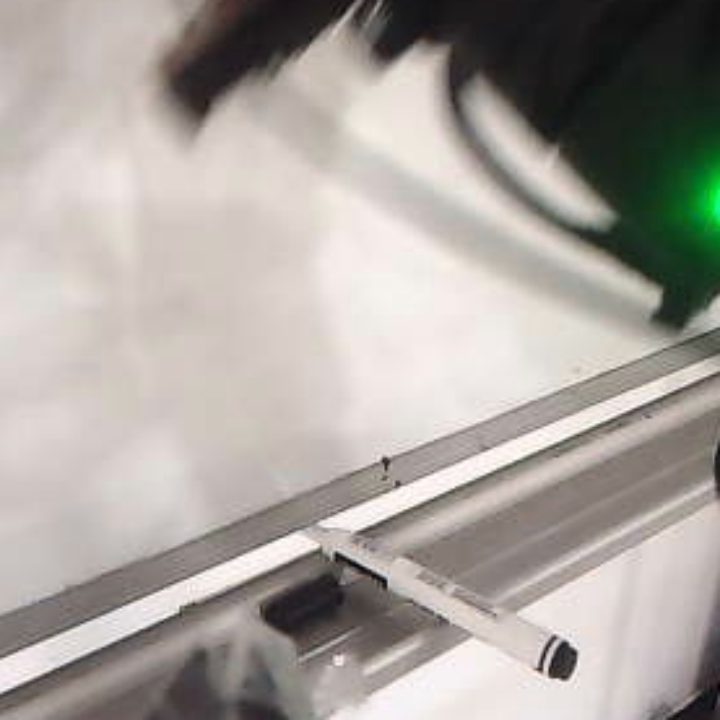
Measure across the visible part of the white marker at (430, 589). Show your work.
Real size ≈ 11.9 cm
Edges: (318, 528), (574, 668)
Size in pixels = √((574 − 318)² + (668 − 528)²) = 292 px
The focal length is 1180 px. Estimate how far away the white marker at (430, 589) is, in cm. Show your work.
Depth = focal length × real size ÷ size in pixels = 1180 × 11.9 ÷ 292 = 48.1 cm
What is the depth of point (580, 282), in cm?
58.6
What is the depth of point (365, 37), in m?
0.284
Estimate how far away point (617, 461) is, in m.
0.597
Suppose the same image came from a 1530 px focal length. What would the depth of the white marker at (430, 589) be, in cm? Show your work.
Depth = focal length × real size ÷ size in pixels = 1530 × 11.9 ÷ 292 = 62.4 cm
